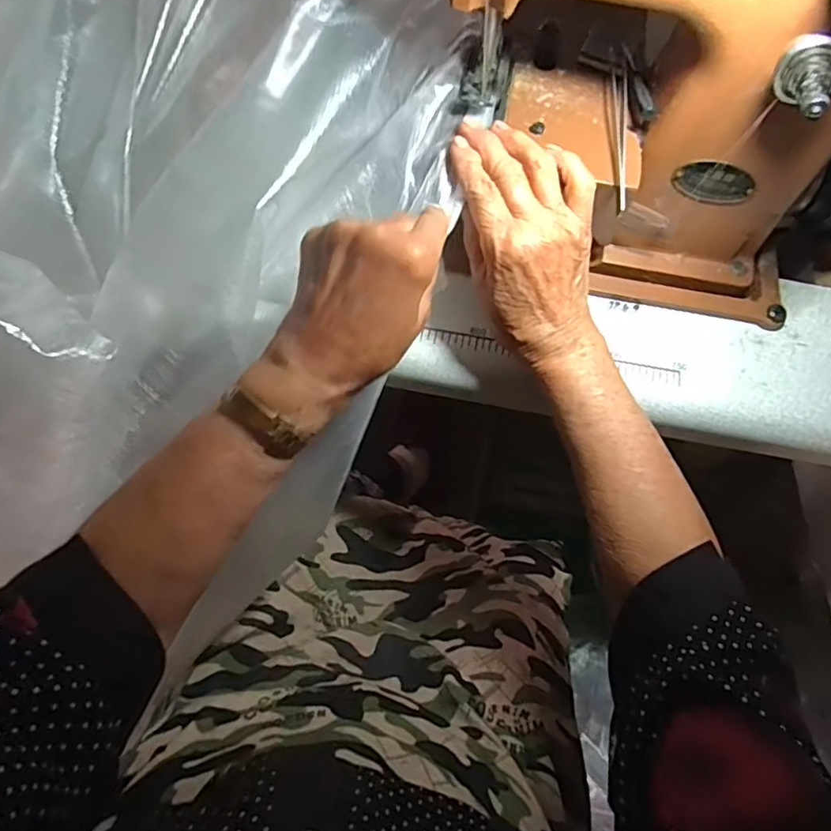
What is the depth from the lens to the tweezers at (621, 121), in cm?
38.0
